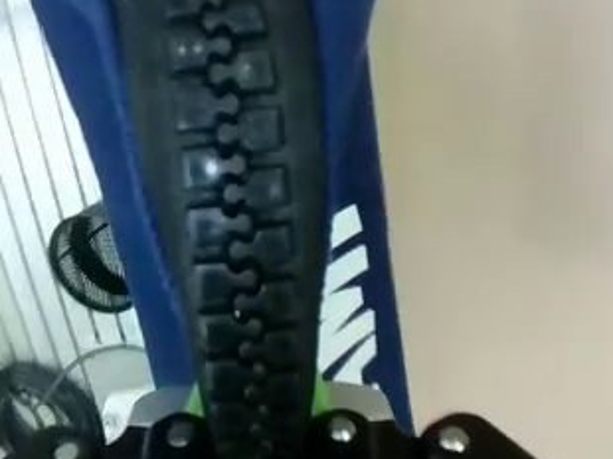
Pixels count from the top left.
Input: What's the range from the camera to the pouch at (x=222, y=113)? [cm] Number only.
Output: 9.4
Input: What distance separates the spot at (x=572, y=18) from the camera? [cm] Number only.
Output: 31.7
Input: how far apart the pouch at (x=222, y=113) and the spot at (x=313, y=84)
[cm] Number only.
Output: 1.3
